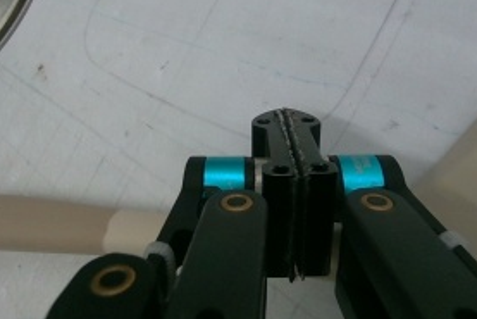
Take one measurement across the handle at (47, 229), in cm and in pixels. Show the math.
Real size ≈ 1.9 cm
Edges: (46, 250), (49, 201)
Size in pixels = √((49 - 46)² + (250 - 201)²) = 49 px
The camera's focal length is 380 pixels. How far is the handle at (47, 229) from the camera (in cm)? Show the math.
Depth = focal length × real size / size in pixels = 380 × 1.9 / 49 = 14.7 cm
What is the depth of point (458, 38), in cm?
10.1
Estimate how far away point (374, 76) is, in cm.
10.9
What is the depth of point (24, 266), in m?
0.159
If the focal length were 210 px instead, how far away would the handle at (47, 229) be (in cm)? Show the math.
Depth = focal length × real size / size in pixels = 210 × 1.9 / 49 = 8.1 cm
